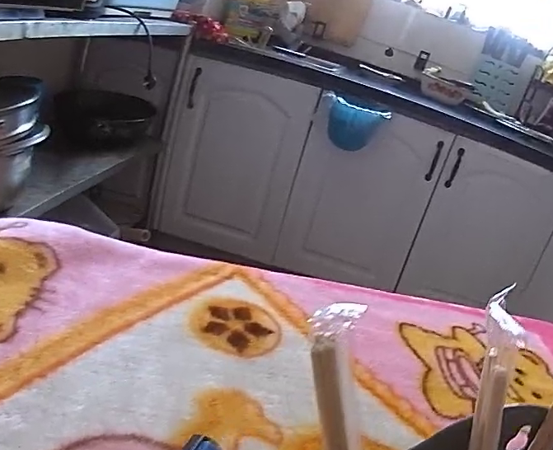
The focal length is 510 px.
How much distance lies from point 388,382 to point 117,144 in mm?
1117

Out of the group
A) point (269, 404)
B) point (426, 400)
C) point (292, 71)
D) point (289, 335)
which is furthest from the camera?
point (292, 71)

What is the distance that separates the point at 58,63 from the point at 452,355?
1431mm

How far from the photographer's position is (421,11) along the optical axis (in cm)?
186.4

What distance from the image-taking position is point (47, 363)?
1.244 feet

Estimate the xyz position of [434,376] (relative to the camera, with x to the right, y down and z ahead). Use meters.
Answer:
(0.158, 0.153, 0.481)

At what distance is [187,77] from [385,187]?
0.701 metres

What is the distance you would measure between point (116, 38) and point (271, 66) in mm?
535

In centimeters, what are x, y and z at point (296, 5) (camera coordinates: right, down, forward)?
(2.8, -77.7, 169.4)

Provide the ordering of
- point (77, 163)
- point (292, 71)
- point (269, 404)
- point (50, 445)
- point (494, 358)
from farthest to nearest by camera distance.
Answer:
point (292, 71) → point (77, 163) → point (269, 404) → point (50, 445) → point (494, 358)

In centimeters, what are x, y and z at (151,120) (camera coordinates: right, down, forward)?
(-37.1, -30.2, 142.5)

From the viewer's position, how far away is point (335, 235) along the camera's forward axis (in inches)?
62.97

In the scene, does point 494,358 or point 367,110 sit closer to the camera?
point 494,358

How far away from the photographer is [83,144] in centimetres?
127.9

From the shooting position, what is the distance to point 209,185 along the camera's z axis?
1.628m

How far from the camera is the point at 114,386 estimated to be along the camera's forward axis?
377mm

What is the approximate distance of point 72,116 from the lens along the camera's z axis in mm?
1269

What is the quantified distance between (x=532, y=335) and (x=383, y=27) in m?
1.608

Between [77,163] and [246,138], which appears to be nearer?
[77,163]

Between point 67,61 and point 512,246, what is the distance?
1.545 m

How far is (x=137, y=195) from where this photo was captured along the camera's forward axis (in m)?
1.625

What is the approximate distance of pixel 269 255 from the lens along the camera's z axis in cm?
167.3
